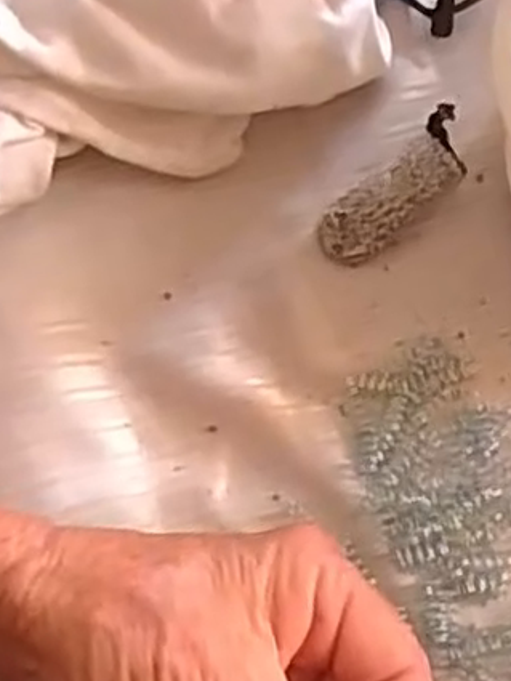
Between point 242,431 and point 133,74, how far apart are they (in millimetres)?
127

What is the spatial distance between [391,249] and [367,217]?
0.02m

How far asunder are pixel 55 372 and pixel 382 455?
0.11 metres

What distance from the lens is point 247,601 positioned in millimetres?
269

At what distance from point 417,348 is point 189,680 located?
14.0 centimetres

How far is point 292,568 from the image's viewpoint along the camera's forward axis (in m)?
0.28

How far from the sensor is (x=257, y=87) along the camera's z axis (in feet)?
1.14

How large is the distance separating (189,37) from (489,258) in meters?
0.13

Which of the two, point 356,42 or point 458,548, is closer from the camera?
point 458,548

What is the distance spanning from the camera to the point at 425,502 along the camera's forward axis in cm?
32.5

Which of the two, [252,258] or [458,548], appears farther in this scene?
[252,258]

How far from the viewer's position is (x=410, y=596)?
0.32 metres

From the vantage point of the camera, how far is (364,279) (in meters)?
0.36

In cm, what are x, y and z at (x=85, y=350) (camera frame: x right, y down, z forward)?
(-5.7, 0.3, 35.7)

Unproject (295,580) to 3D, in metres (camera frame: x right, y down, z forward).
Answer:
(0.011, 0.063, 0.274)

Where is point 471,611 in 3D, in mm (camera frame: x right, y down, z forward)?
(66, 82, 315)

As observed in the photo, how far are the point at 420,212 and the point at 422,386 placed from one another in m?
0.06

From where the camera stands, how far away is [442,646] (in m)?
0.31

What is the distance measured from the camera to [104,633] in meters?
0.26

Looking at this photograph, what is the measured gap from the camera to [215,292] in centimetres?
36.3
